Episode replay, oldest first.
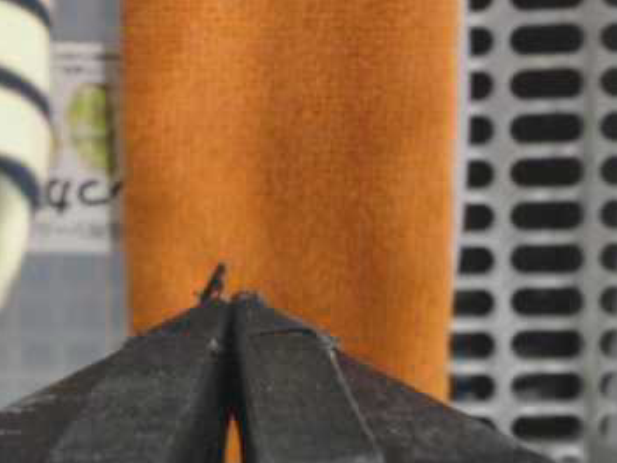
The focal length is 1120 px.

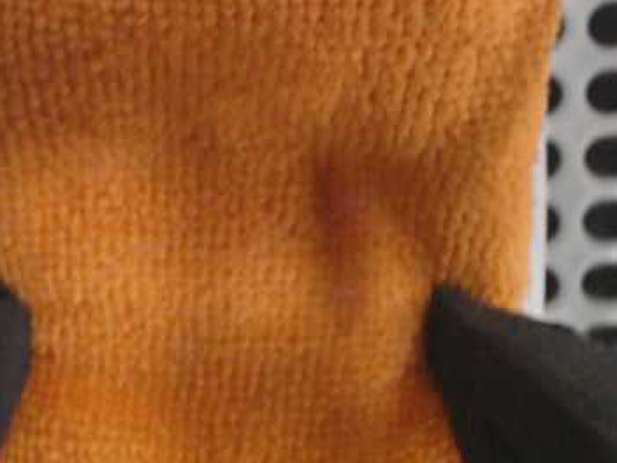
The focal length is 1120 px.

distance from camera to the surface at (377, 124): 0.148 meters.
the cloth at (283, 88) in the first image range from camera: 0.257 meters.
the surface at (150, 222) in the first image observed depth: 0.261 meters.
